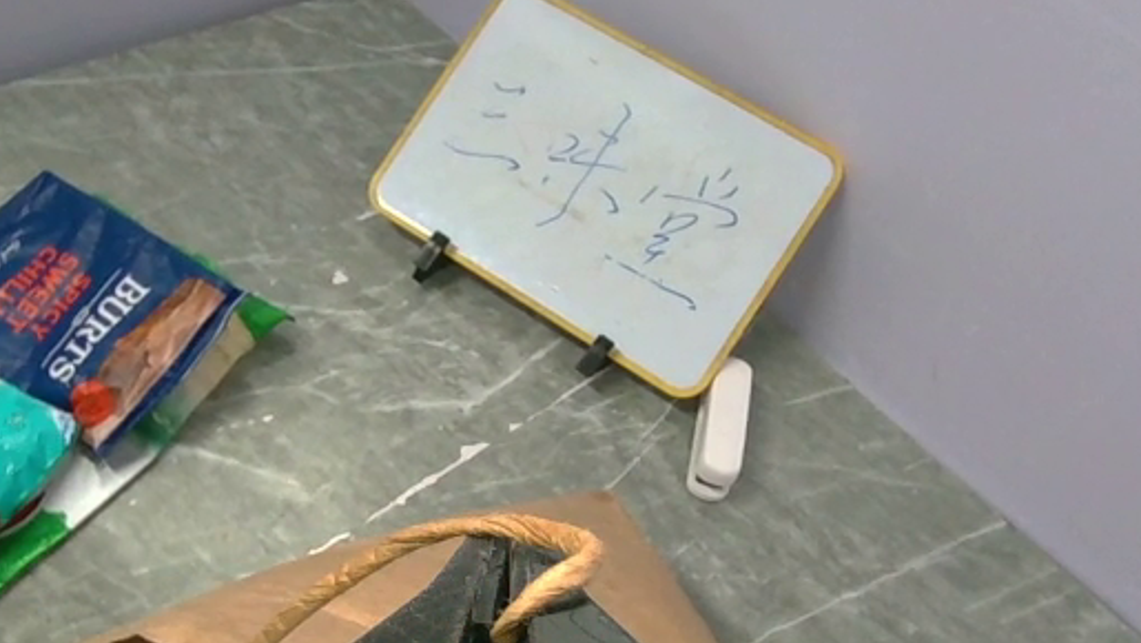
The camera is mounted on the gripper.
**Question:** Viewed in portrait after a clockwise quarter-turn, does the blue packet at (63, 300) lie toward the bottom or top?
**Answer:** Top

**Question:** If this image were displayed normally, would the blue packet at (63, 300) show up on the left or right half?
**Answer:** Left

